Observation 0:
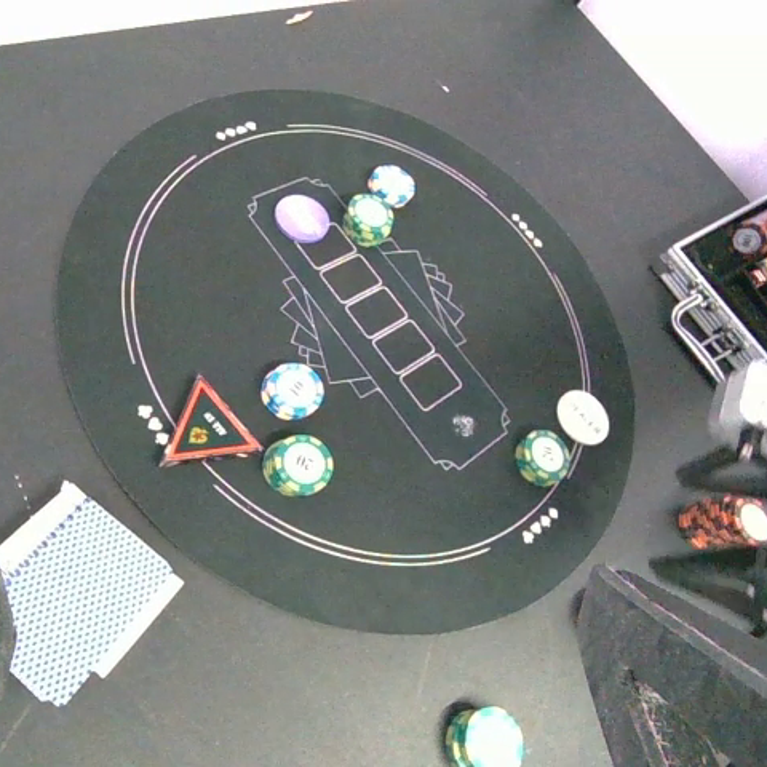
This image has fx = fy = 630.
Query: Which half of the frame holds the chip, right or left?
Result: right
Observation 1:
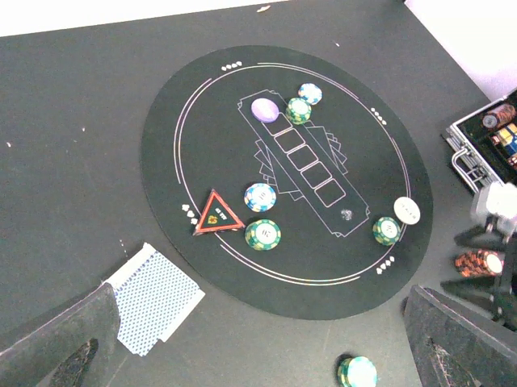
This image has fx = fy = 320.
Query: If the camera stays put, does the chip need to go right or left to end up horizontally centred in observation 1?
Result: left
